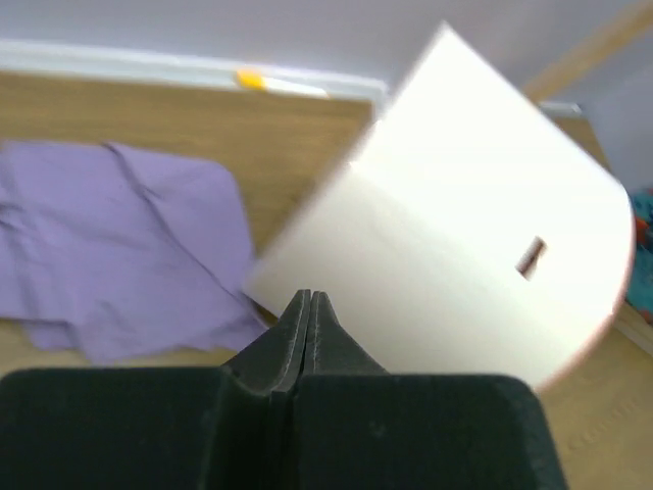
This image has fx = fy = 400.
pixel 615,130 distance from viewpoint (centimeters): 82
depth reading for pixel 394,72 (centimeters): 58
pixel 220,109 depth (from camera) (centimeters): 44
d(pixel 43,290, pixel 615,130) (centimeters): 100
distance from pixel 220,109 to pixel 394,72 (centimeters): 28
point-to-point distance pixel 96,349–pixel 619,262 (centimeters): 36
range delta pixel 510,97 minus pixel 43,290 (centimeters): -5
